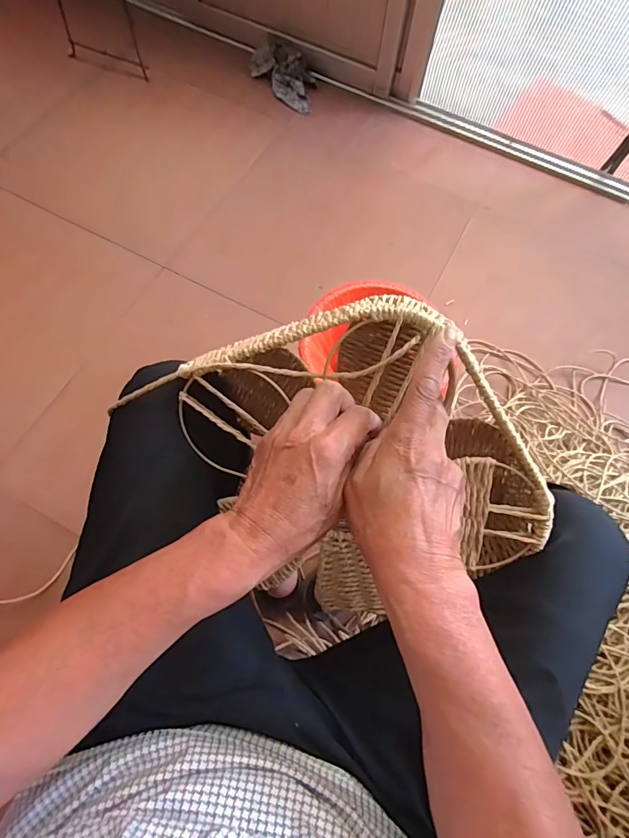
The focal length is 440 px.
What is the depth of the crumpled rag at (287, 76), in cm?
130.2
